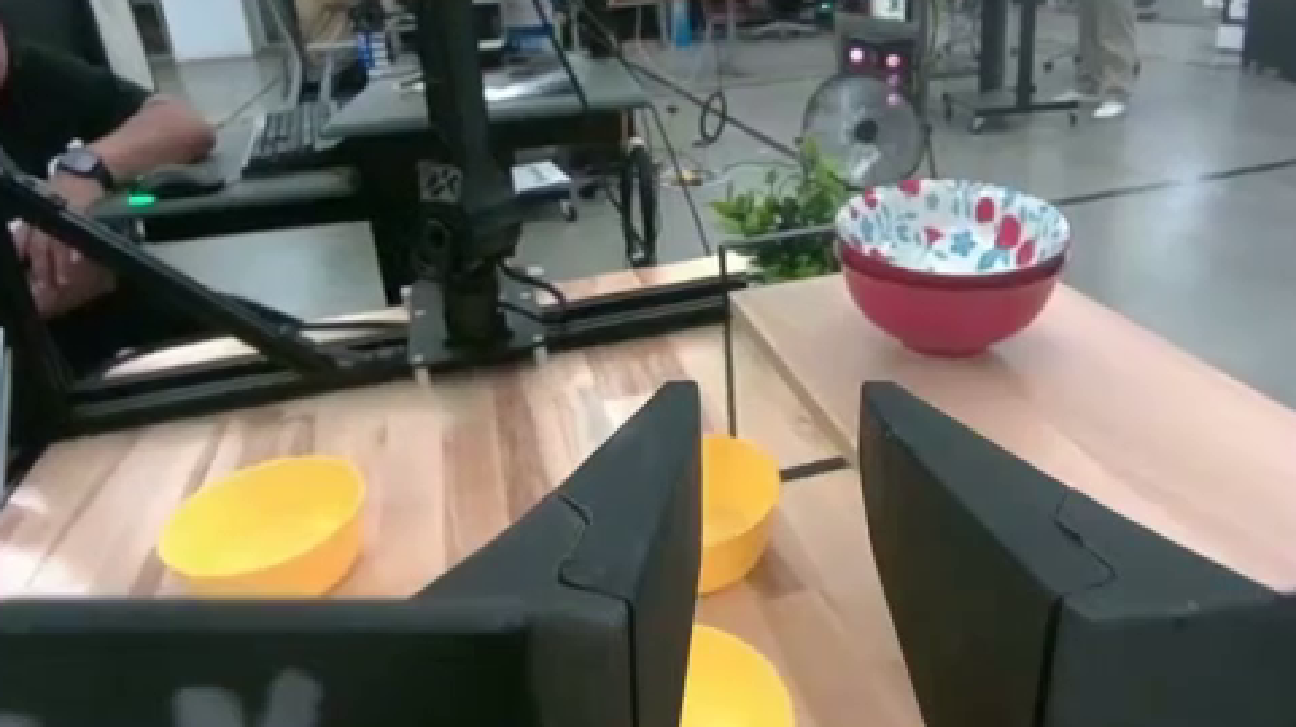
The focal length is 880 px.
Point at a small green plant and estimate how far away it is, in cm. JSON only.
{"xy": [796, 203], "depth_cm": 80.6}
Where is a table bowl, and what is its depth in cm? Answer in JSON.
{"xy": [941, 227], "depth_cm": 51.1}
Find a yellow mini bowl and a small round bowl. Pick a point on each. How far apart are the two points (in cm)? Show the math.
Yellow mini bowl: at (265, 534), depth ≈ 56.2 cm
Small round bowl: at (947, 321), depth ≈ 42.6 cm
Gap in the image plane ≈ 42.6 cm
Depth gap = 56.2 - 42.6 = 13.6 cm
Total distance = sqrt(gap in the image plane^2 + depth gap^2) = sqrt(42.6^2 + 13.6^2) = 44.7 cm
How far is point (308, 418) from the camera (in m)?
0.74
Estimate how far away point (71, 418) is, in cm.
72.8
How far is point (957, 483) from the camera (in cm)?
7.7
